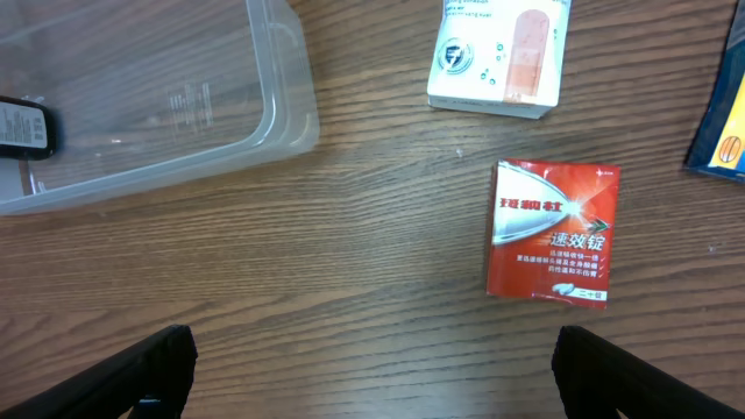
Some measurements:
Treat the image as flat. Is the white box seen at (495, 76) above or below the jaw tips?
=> The white box seen at (495, 76) appears above the jaw tips in the image.
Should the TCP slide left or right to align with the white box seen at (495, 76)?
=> The white box seen at (495, 76) is positioned to the gripper's right.
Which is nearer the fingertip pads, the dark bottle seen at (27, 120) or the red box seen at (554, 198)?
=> Of the dark bottle seen at (27, 120) and the red box seen at (554, 198), the manipulator's fingertips sit nearer to the red box.
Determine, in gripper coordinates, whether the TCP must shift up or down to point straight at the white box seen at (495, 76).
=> To aim directly at the white box seen at (495, 76), the end effector must shift, in its own frame, up.
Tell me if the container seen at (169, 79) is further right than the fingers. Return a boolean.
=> False
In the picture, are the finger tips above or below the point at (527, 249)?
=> In the picture, the finger tips are below the point at (527, 249).
